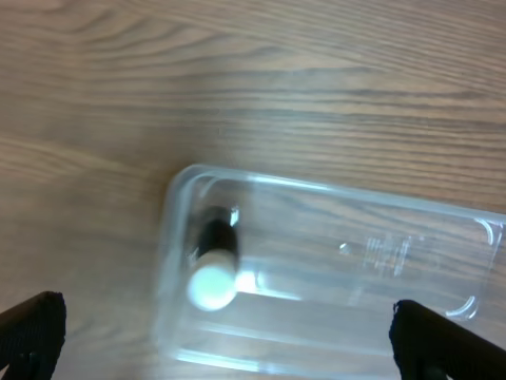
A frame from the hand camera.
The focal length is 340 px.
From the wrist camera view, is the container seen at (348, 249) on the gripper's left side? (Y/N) N
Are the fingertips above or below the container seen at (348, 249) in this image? below
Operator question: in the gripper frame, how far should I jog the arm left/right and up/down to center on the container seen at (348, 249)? right by 115 mm and down by 121 mm
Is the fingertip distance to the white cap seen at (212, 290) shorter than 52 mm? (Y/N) N
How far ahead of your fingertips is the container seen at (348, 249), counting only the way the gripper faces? approx. 197 mm
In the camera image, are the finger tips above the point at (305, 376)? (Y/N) Y
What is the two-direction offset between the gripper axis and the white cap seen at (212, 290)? left by 8 mm and down by 73 mm
